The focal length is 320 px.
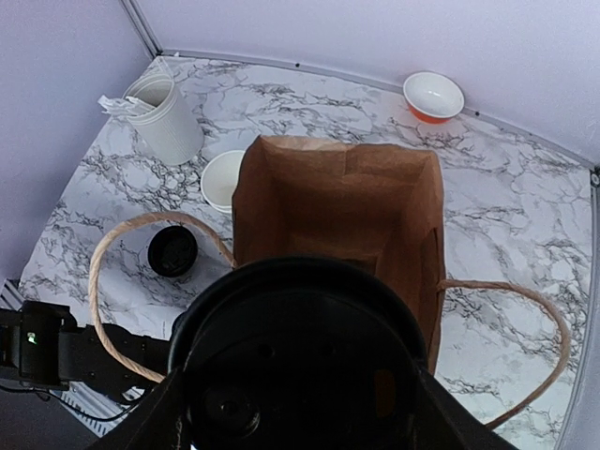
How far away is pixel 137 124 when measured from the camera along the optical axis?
478mm

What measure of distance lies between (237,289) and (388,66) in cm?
63.5

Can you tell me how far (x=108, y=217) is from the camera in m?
0.58

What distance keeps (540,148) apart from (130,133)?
0.89 meters

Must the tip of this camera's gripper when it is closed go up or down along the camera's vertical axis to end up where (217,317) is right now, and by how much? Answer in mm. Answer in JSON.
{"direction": "up", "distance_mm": 23}

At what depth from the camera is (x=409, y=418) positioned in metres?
0.08

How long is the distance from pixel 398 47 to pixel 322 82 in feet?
0.58

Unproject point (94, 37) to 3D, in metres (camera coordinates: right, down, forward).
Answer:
(-0.483, -0.452, 0.597)

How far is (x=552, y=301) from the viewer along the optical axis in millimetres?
412

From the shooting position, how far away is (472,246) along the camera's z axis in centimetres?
47.0

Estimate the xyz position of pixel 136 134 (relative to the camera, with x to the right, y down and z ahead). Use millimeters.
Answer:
(-351, -197, 654)

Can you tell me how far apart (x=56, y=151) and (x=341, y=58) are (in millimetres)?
693

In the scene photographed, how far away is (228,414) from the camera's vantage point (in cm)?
8.5

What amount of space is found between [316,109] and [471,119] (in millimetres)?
317

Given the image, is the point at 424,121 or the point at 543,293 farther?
the point at 424,121

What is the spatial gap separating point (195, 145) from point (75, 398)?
1.777 feet

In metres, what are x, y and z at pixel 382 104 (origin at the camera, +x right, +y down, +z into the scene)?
(0.180, -0.233, 0.596)

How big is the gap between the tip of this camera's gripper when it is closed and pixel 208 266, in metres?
0.44

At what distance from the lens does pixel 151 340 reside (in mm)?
298

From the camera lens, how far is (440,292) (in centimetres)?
17.5

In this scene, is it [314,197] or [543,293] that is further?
[543,293]

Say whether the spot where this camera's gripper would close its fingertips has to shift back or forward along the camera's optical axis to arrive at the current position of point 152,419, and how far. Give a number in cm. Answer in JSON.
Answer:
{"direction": "back", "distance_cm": 2.7}

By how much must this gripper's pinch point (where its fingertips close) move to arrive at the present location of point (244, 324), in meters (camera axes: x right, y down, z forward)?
(-0.015, -0.021, -0.001)

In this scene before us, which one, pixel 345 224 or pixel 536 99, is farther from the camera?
pixel 536 99

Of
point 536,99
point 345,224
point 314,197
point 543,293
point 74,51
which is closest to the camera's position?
point 314,197

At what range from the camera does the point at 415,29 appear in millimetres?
485

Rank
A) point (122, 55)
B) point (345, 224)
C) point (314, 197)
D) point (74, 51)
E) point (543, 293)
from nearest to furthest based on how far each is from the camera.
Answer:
point (314, 197) < point (345, 224) < point (543, 293) < point (74, 51) < point (122, 55)
